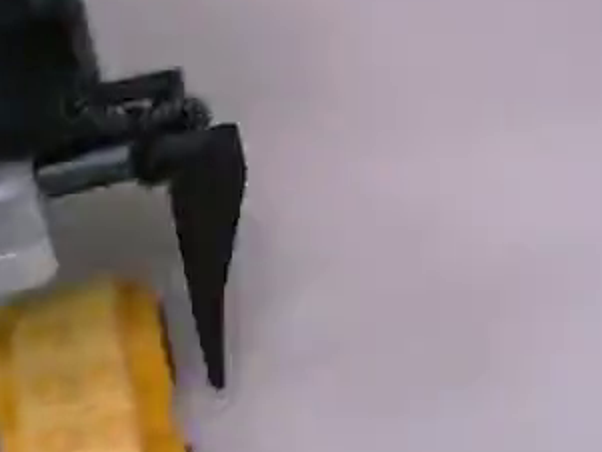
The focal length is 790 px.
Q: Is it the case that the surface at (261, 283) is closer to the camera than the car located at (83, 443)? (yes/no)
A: no
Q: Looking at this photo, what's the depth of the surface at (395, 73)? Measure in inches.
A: 13.7 in
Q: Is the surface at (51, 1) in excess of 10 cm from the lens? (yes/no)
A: yes
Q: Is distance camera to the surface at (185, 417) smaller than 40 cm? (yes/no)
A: yes
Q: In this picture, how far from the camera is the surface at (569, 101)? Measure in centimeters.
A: 35.0 cm
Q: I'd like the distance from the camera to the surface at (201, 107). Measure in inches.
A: 8.8 in
